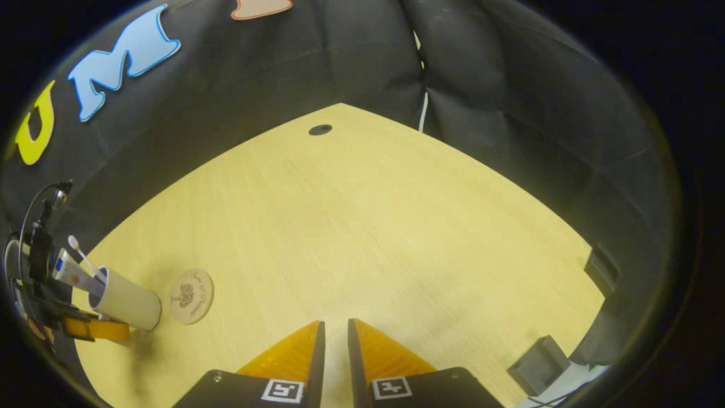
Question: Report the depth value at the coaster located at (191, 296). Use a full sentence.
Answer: The coaster located at (191, 296) appears at a camera distance of 0.218 m.

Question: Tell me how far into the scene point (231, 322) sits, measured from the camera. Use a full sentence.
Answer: Point (231, 322) sits 0.198 m from the camera.

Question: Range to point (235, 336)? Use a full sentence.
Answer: From the lens, point (235, 336) is about 0.185 m away.

